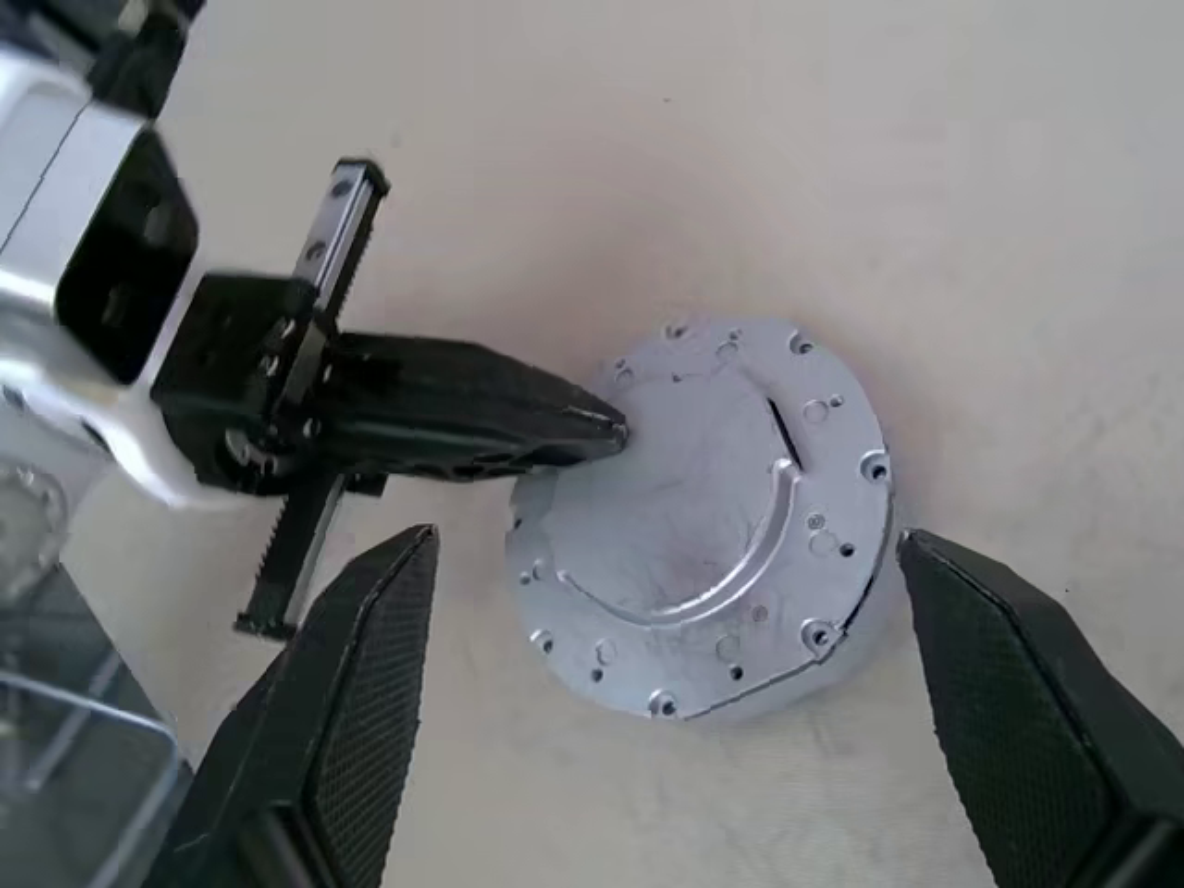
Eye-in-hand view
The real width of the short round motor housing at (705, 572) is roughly 8.9cm.
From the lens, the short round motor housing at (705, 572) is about 14.8cm away.
